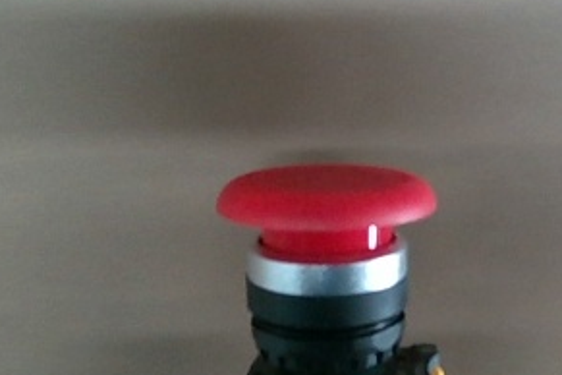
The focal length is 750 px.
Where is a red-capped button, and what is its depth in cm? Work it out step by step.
Pixel: (313, 211)
Edges: (219, 212), (433, 212)
Span in the image = 433 − 219 = 214 px
True span ≈ 4.1 cm
Depth = focal length × true span ÷ span in the image = 750 × 4.1 ÷ 214 = 14.4 cm
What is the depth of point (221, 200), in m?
0.142
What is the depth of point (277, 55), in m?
0.175
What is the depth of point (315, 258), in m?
0.136
